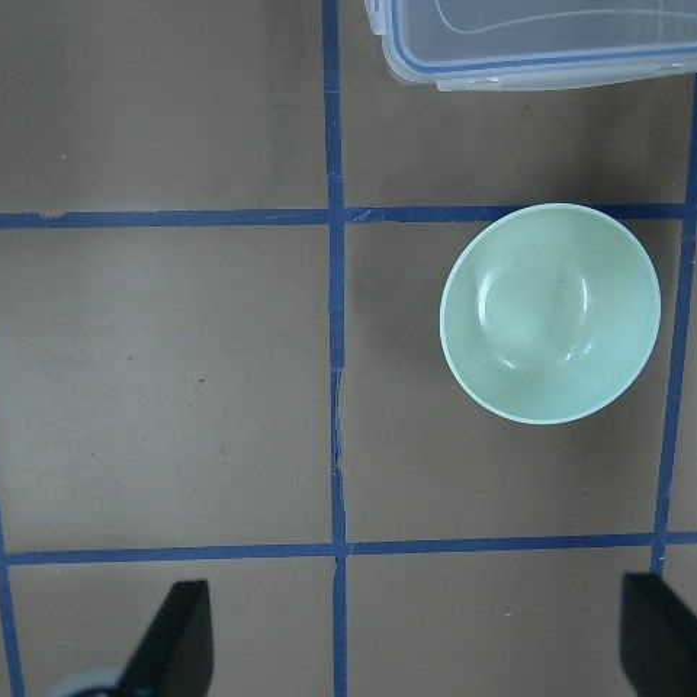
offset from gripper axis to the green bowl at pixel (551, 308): 11.5 cm right, then 5.2 cm up.
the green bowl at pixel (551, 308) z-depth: 45.5 cm.
